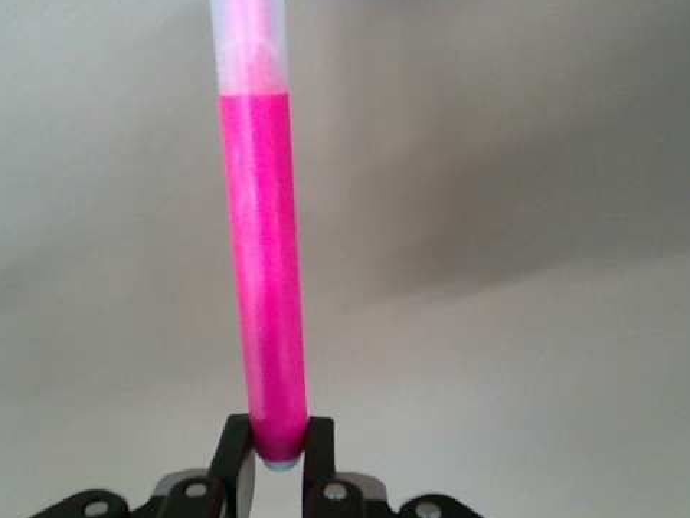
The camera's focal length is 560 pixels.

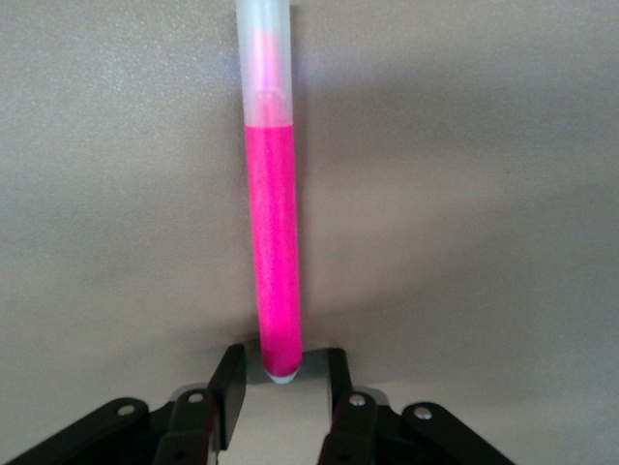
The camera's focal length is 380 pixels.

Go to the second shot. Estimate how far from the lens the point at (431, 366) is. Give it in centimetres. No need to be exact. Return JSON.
{"estimate_cm": 16}
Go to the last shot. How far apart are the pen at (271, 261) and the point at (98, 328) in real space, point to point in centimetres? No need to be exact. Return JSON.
{"estimate_cm": 8}
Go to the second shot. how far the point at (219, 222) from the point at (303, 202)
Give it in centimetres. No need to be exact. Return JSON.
{"estimate_cm": 3}
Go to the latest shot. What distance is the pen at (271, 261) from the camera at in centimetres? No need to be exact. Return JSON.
{"estimate_cm": 13}
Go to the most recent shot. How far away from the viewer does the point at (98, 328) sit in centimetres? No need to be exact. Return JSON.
{"estimate_cm": 15}
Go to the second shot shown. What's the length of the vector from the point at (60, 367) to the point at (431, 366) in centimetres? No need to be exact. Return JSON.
{"estimate_cm": 16}
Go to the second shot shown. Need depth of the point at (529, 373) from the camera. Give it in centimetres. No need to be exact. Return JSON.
{"estimate_cm": 16}
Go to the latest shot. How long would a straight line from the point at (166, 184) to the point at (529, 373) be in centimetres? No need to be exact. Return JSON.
{"estimate_cm": 16}
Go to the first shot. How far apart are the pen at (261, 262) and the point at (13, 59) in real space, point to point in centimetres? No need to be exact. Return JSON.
{"estimate_cm": 15}
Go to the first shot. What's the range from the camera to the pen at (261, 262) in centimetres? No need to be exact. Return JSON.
{"estimate_cm": 13}
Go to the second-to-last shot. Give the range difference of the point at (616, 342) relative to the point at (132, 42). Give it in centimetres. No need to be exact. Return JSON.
{"estimate_cm": 6}
